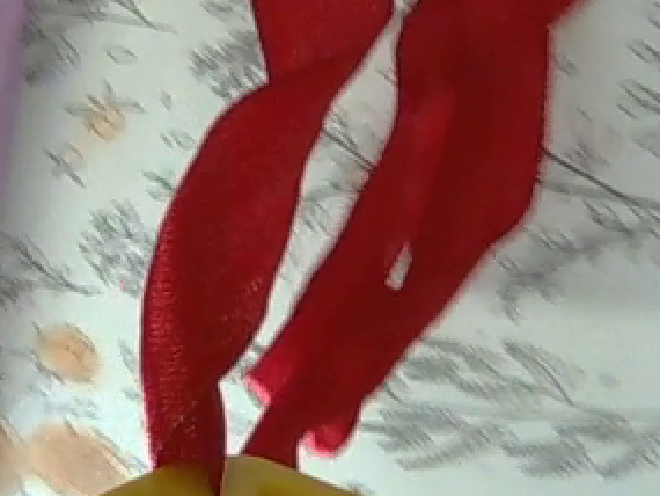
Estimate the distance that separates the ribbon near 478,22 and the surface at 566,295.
roughly 6.1 cm

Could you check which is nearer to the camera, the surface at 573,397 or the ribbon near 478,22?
I'd say the ribbon near 478,22.

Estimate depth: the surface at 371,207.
It's about 19.1 cm away.

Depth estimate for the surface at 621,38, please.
Maybe 16.9 cm.

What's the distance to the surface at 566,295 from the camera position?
19.5 cm from the camera.

